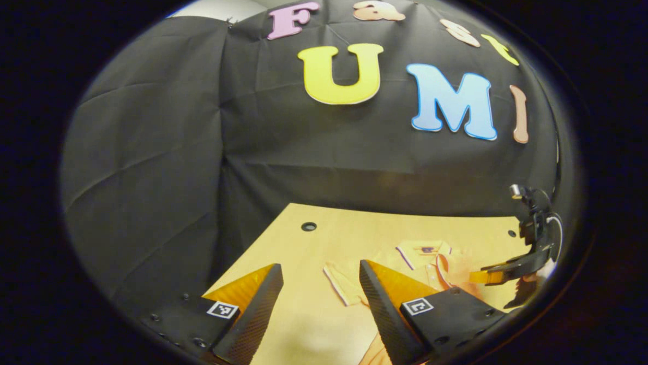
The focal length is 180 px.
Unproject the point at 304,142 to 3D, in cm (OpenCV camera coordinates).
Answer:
(-8.7, -20.4, 76.8)

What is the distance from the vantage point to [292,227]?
0.635 metres

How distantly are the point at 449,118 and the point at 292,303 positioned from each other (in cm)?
89.5

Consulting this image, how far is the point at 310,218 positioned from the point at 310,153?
32.4 centimetres

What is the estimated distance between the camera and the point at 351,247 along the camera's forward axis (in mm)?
520

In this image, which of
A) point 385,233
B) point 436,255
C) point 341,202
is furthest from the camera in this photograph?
point 341,202

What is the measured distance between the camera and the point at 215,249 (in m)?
0.804

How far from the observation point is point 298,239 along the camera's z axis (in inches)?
22.35

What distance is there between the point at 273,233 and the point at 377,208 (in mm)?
455

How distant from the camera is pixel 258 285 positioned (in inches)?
3.90

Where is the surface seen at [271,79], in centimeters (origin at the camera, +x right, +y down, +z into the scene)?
(-26.5, -60.0, 72.0)

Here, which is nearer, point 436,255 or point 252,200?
point 436,255

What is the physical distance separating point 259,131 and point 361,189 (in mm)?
599

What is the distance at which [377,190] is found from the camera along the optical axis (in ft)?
2.368

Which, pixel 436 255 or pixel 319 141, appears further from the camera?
pixel 319 141

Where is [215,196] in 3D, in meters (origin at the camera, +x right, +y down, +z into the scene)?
(-0.610, 0.091, 0.846)

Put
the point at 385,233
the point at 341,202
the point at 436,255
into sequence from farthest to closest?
the point at 341,202 > the point at 385,233 > the point at 436,255

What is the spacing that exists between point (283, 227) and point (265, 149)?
456 millimetres

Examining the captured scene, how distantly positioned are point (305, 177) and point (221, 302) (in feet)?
2.458

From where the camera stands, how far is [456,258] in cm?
37.9

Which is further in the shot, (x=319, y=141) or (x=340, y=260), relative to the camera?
(x=319, y=141)

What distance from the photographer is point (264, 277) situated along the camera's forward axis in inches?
4.50

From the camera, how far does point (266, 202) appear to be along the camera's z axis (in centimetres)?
90.3
